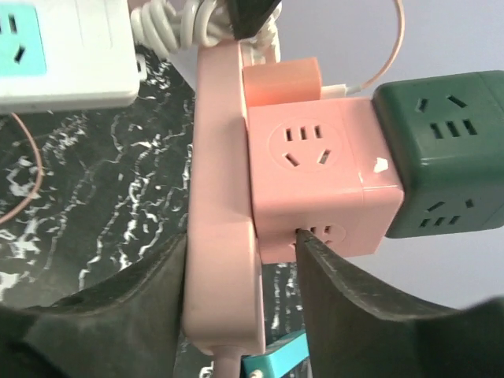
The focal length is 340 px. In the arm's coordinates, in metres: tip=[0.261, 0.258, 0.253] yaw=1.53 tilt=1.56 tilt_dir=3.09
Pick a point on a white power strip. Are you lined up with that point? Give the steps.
White power strip: pixel (14, 55)
Where the gripper would land if lowered vertically: (243, 236)
Error right in the picture ≈ -0.103 m
Error up in the picture ≈ 0.068 m
Picture right, in the arm's axes = (cos(yaw), sin(yaw)) = (cos(1.53), sin(1.53)) = (0.041, 0.999)
Picture up, in the arm's axes = (-sin(yaw), cos(yaw)) = (-0.999, 0.041)
Move = error right * picture right + error up * picture up = -0.103 * (0.041, 0.999) + 0.068 * (-0.999, 0.041) = (-0.072, -0.100) m
Target = tip + move = (0.261, 0.258) + (-0.072, -0.100) = (0.189, 0.158) m
Length of the move = sqrt((-0.072)^2 + (-0.100)^2) = 0.123 m
Lined up (within 0.02 m)? 0.123 >= 0.02, so no
